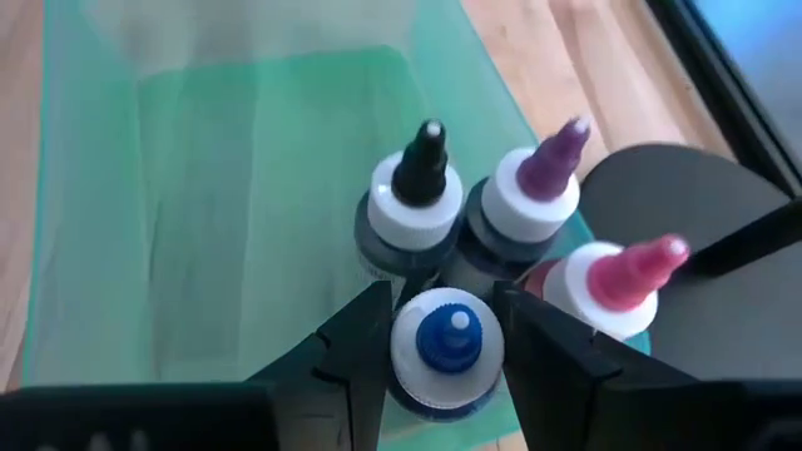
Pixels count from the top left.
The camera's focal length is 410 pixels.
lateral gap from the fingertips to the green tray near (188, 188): left: 5.0 inches
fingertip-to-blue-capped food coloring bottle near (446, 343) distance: 1.1 inches
